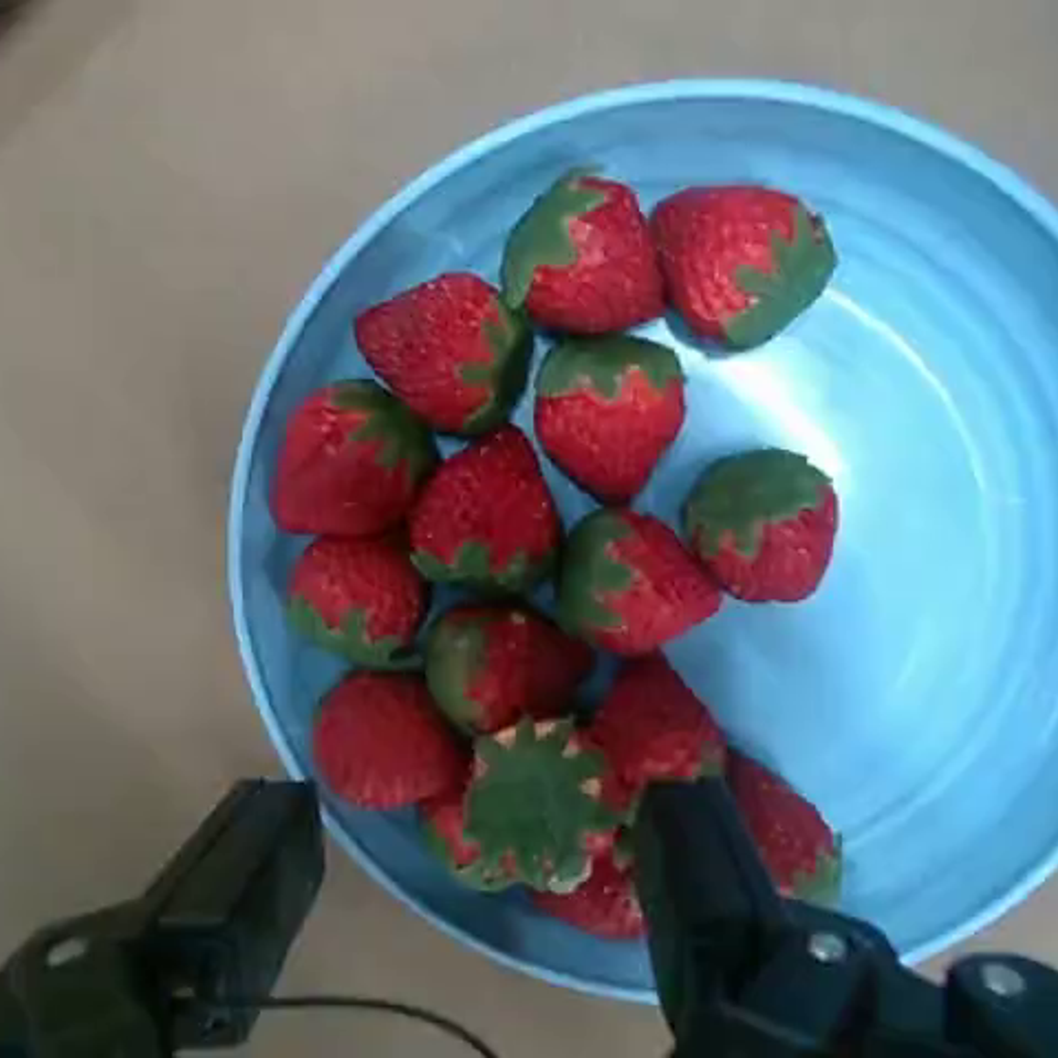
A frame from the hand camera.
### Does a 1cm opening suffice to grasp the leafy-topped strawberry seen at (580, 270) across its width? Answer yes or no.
no

